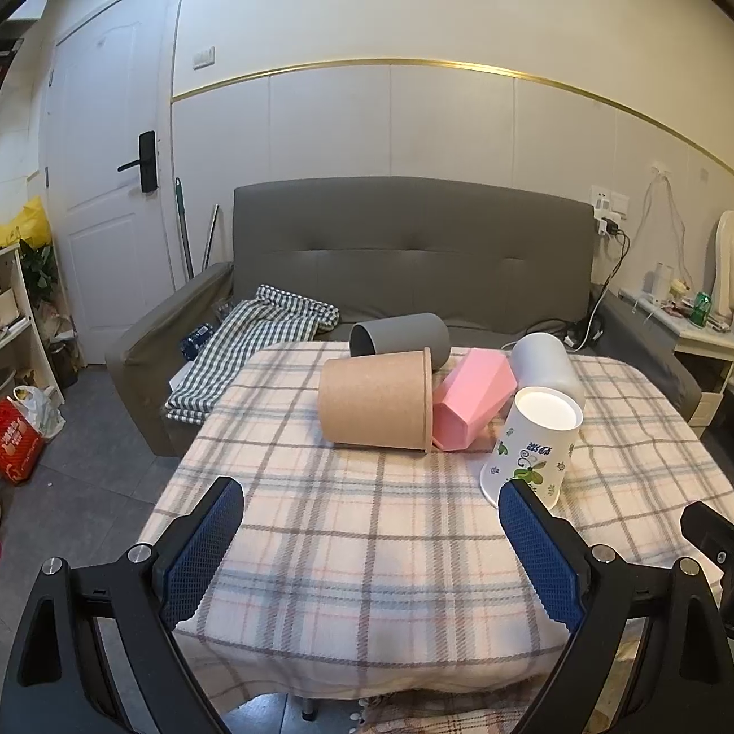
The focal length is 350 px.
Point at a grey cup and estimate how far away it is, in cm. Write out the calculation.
Pixel: (412, 332)
Opposite edges: (352, 327), (450, 344)
Span in the image = sqrt((450 - 352)^2 + (344 - 327)^2) = 99 px
Physical span ≈ 11.2 cm
Distance = focal length * physical span / span in the image = 350 * 11.2 / 99 = 39.6 cm
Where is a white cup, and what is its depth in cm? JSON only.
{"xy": [534, 447], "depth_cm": 21.2}
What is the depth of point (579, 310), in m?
0.950
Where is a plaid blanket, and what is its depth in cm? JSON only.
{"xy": [274, 317], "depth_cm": 93.9}
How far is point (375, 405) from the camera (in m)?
0.263
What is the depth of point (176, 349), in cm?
81.9
